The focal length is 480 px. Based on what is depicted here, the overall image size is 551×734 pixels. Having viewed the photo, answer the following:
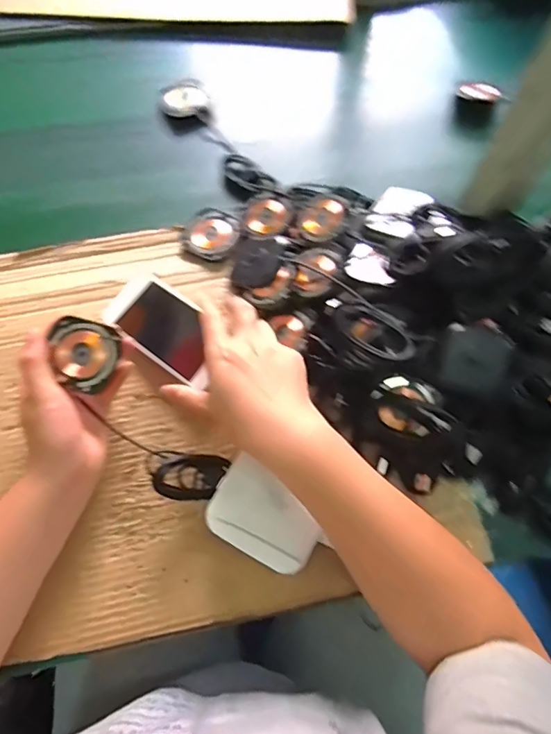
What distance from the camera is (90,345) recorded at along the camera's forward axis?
1.341 ft

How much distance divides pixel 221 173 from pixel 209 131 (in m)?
0.06

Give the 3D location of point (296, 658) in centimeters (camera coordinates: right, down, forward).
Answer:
(2.5, 34.3, 56.4)

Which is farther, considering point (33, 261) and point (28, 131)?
point (28, 131)

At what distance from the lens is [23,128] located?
1.893 feet

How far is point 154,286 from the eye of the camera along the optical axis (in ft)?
1.58

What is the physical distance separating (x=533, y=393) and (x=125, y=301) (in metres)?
0.38

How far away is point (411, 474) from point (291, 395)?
146 mm

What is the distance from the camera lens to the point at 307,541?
393 mm

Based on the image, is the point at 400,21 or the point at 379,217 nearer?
the point at 379,217

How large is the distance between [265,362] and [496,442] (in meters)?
0.22

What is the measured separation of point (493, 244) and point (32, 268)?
1.495 feet

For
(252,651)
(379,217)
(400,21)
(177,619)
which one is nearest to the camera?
(177,619)

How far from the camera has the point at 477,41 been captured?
2.380 ft

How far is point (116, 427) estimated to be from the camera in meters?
0.44

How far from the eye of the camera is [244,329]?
0.40m

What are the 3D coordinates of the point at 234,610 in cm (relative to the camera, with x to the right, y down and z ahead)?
(-3.3, 20.0, 39.3)

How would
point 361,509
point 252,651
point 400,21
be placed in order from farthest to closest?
point 400,21
point 252,651
point 361,509

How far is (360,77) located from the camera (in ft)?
2.48

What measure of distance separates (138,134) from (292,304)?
31.3cm

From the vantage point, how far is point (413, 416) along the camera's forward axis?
0.41 meters

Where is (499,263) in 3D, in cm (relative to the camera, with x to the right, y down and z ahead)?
(19.6, -9.1, 42.0)

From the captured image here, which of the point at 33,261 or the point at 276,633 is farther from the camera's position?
the point at 276,633
